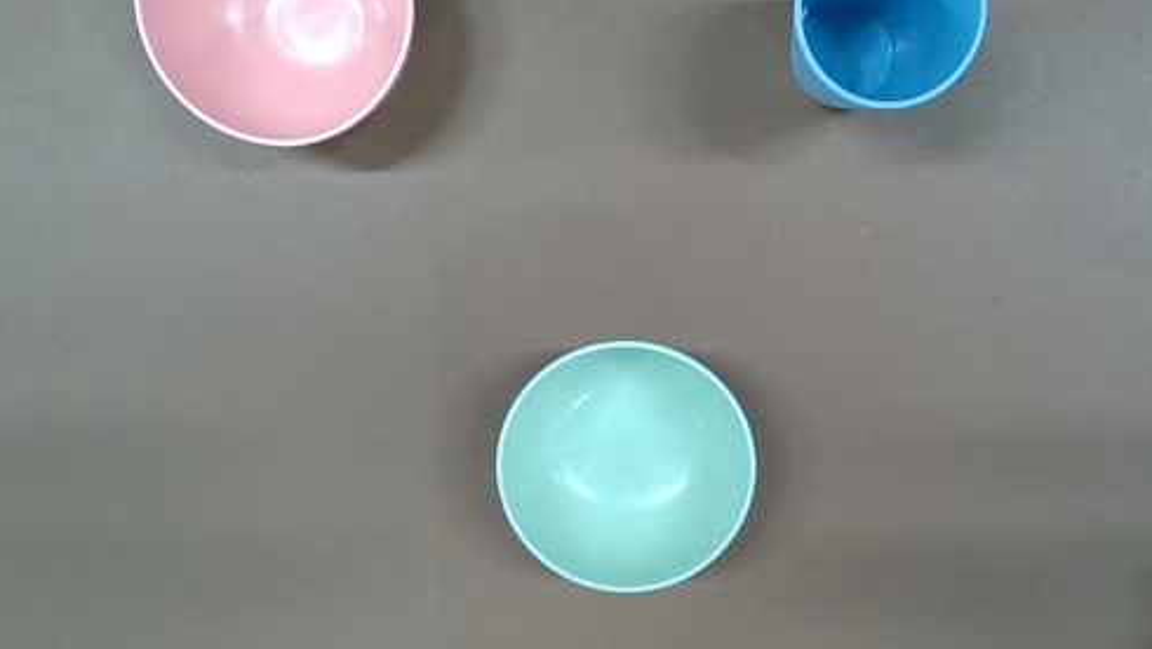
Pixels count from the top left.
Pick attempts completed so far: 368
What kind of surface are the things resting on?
They are on a plain, flat, grey-brown surface.
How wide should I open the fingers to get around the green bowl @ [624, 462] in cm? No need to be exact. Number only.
14
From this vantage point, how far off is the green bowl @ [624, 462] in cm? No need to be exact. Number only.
53
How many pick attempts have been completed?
So far, 368 pick attempts have been completed.
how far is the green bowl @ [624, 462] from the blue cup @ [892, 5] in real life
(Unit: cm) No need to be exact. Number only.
29
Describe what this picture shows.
Seen from above, a pink bowl and a blue cup are cut off by the top edge, with a mint-green bowl below them.
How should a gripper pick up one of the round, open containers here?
Pinch it gently by the rim.
